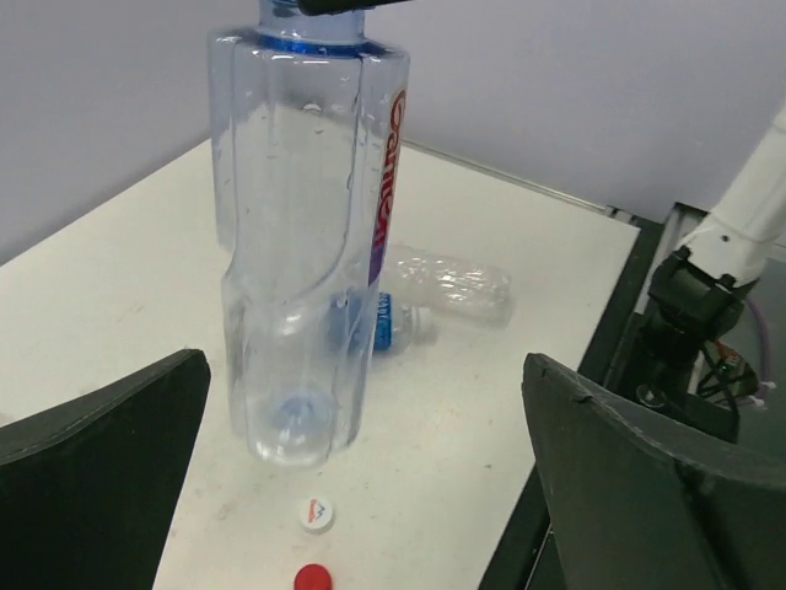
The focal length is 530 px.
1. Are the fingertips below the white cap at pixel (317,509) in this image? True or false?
false
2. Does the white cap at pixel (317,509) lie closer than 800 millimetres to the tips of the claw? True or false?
true
